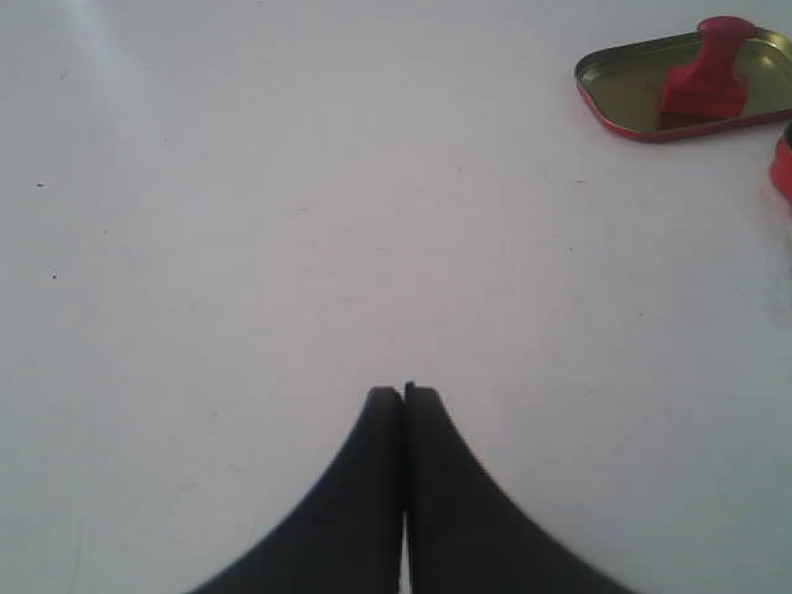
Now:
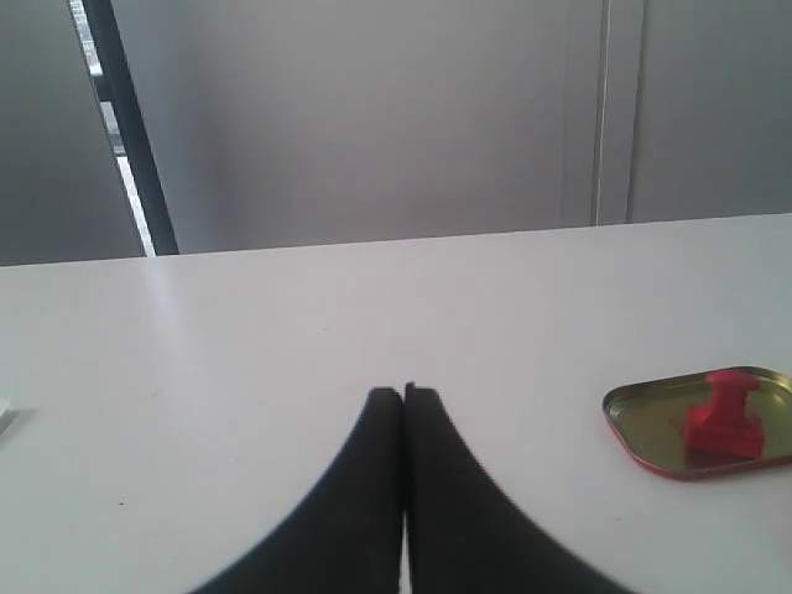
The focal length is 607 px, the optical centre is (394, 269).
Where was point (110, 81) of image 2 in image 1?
out of view
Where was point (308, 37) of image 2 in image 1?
out of view
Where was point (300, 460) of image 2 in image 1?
[239, 135]
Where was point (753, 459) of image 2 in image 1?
[729, 119]
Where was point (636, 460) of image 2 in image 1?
[605, 125]
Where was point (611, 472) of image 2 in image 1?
[577, 137]
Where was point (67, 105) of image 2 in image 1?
out of view
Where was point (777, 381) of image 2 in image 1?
[770, 42]
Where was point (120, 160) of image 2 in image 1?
out of view
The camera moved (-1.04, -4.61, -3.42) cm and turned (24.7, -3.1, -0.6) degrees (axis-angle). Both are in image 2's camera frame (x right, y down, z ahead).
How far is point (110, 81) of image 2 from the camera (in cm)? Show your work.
Same point in image 1: out of view, so can't triangulate
Estimated depth ~ 82.6 cm
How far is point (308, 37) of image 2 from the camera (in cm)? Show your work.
Same point in image 1: out of view, so can't triangulate
Estimated depth ~ 83.2 cm
